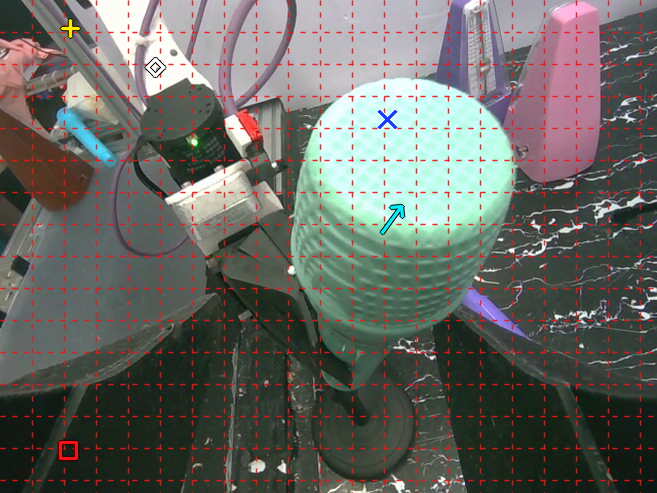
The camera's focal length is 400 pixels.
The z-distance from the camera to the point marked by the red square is 63 mm.
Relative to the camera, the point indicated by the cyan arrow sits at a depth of 70 mm.
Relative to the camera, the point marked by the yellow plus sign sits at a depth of 679 mm.
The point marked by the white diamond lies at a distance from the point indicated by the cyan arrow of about 364 mm.
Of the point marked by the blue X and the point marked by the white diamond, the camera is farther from the point marked by the white diamond.
